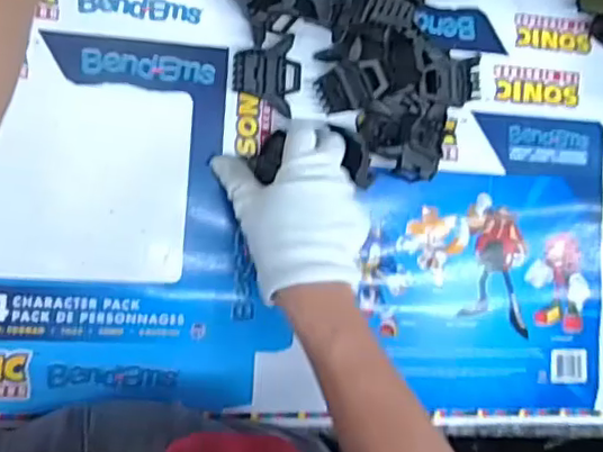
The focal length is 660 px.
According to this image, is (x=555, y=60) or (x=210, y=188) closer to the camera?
(x=210, y=188)

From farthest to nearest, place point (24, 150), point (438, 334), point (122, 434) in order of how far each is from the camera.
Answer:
1. point (438, 334)
2. point (24, 150)
3. point (122, 434)

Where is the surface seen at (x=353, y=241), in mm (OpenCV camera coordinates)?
(37, 9, 498)

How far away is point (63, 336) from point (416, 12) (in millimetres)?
398

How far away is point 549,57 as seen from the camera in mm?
610

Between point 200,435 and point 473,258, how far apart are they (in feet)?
0.99

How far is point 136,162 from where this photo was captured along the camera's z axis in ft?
1.71

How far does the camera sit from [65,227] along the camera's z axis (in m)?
0.51

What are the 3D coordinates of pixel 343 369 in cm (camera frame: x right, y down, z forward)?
(2.4, 8.7, 43.8)

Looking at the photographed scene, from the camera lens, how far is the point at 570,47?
0.61 m

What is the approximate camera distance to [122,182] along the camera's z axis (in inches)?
20.47

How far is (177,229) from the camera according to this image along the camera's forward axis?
1.754ft

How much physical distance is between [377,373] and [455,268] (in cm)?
19.2

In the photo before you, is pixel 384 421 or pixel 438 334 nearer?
pixel 384 421

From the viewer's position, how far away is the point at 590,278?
635 millimetres

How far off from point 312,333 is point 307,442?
0.13 meters

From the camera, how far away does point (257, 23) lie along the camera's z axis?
0.52m

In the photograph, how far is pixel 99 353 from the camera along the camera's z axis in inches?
20.69

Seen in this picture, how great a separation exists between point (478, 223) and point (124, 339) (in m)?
0.32

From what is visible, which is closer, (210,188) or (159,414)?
(159,414)

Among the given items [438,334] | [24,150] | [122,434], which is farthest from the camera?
[438,334]

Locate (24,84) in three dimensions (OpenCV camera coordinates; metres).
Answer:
(-0.215, -0.108, 0.482)

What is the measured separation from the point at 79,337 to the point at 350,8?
1.107ft
